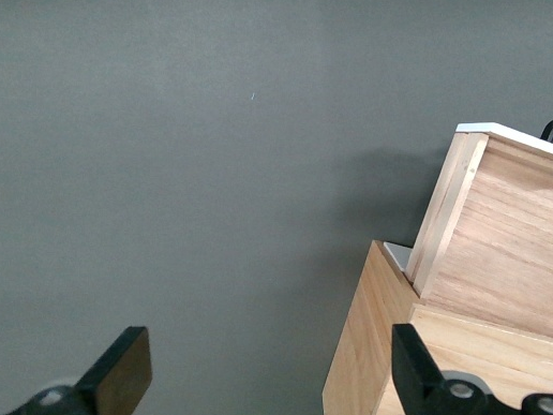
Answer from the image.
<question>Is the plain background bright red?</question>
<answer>No, it's grey.</answer>
<question>Quick one: the spot at (330, 382) or the spot at (531, 279), which is farther out from the camera?</question>
<answer>The spot at (330, 382).</answer>
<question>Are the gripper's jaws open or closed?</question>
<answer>Open.</answer>
<question>How much farther away does the spot at (211, 296) sit than the cabinet at (467, 361)?</question>
<answer>0.229m.</answer>
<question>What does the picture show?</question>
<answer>A light wooden, box-like piece of furniture with white edging sits at the right against a plain grey background, with two dark gripper fingers at the bottom.</answer>
<question>So how far is the cabinet at (467, 361) from the spot at (486, 101)?</question>
<answer>0.336m.</answer>
